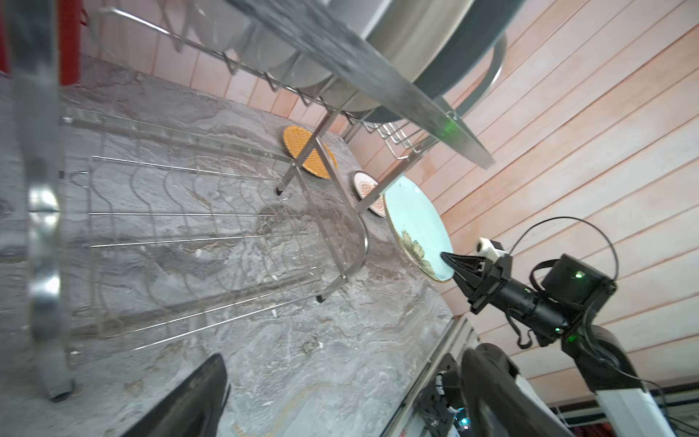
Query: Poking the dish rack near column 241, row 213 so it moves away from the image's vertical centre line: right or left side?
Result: Right
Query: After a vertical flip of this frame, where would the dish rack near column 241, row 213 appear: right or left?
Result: Left
